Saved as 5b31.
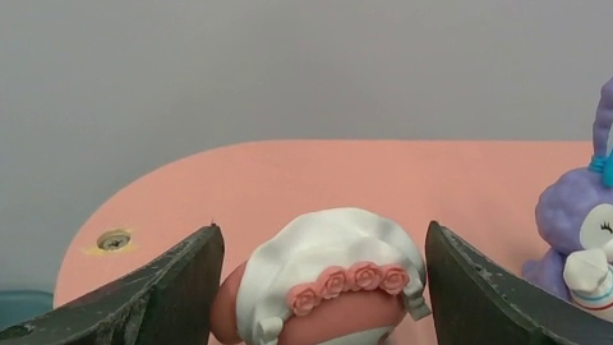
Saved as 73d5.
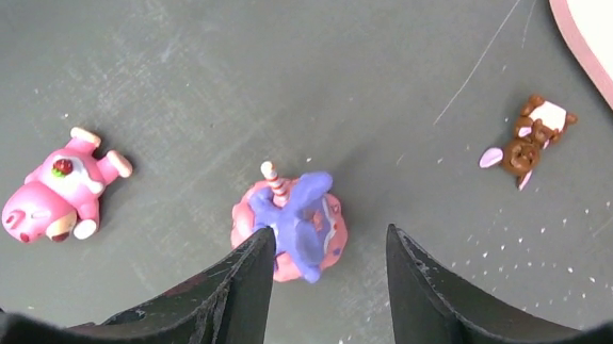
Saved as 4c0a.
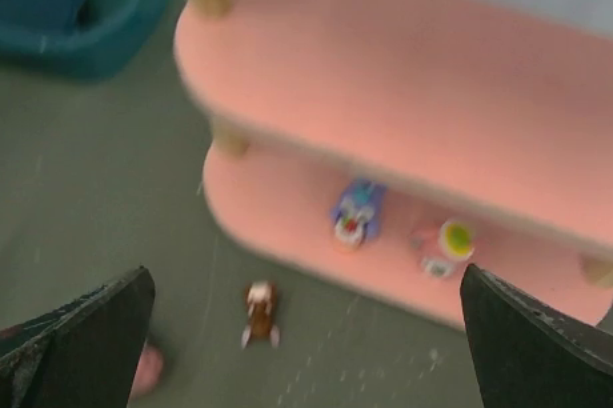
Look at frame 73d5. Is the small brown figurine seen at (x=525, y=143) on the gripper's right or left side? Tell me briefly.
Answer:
Right, I think.
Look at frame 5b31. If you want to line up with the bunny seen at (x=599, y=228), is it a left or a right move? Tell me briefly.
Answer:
The bunny seen at (x=599, y=228)? right.
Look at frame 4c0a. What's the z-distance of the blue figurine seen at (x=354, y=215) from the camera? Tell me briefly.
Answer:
Its depth is about 443 mm.
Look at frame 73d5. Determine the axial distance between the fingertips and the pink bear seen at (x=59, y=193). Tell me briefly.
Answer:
That'd be 52 mm.
